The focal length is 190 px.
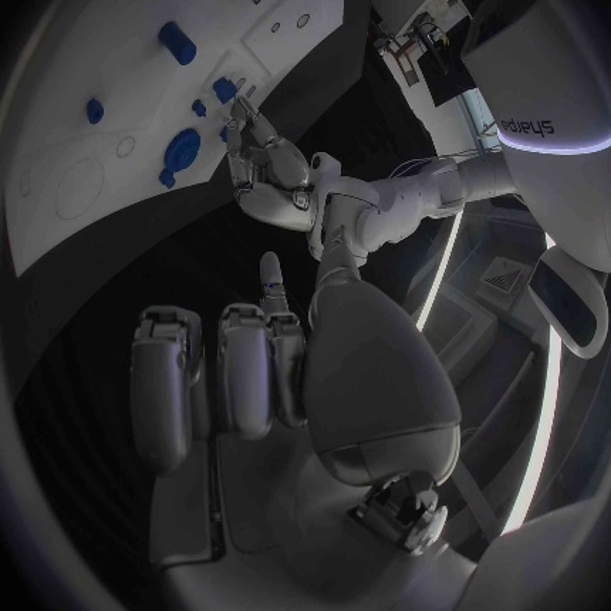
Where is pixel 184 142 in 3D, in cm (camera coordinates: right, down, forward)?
(-16.8, -17.6, 19.3)

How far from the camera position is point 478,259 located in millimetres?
1987

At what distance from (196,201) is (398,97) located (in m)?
1.786

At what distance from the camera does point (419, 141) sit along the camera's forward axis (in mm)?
1228

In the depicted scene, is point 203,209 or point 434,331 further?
point 434,331

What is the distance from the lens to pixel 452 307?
2024 millimetres

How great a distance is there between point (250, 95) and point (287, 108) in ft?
0.652

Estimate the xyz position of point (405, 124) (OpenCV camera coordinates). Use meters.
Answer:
(0.833, -1.221, 1.184)

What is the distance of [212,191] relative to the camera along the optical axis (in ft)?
1.414

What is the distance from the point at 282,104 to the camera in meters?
0.342

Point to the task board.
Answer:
(63, 201)

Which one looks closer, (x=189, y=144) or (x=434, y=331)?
(x=189, y=144)

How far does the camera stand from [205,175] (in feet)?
1.098

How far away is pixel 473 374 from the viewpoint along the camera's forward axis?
1.596 m

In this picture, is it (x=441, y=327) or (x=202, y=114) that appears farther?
(x=441, y=327)

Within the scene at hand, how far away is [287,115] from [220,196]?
0.269m

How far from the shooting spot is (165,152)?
0.618 ft

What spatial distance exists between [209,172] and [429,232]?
5.488 ft
